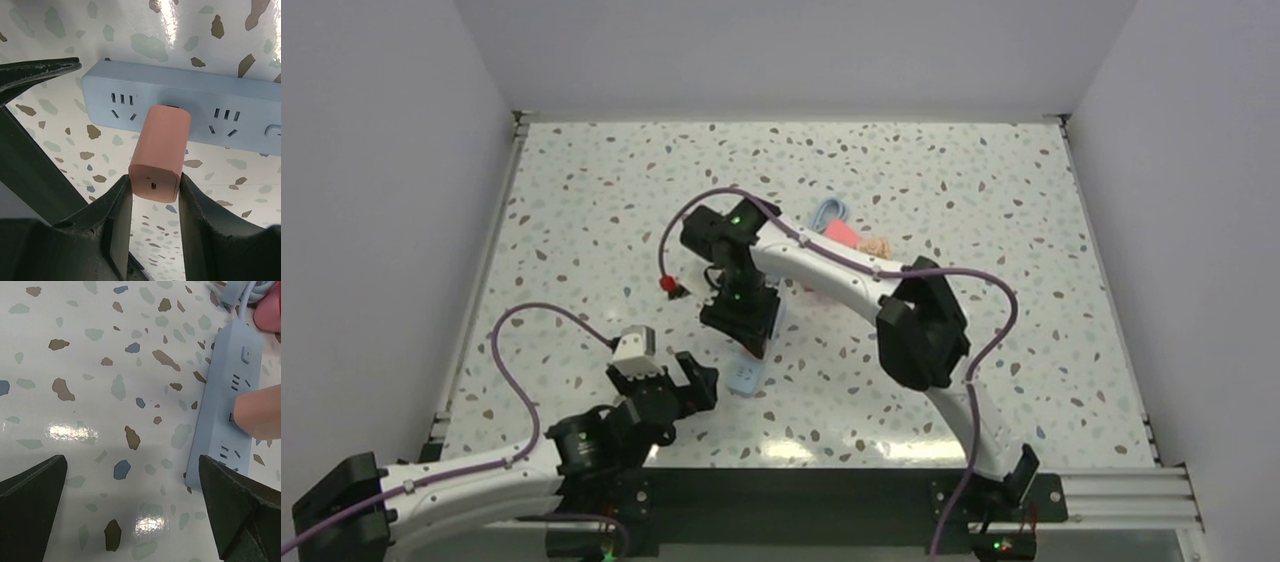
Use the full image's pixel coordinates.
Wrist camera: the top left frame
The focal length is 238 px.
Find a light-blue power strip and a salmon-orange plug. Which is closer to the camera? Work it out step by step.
Light-blue power strip: pixel (250, 120), depth ≈ 15.1 cm
Salmon-orange plug: pixel (160, 154), depth ≈ 12.0 cm
Compare the depths: 12.0 < 15.1
Answer: salmon-orange plug
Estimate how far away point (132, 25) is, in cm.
15.2
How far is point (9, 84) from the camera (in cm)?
10.0
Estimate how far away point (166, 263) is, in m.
0.447
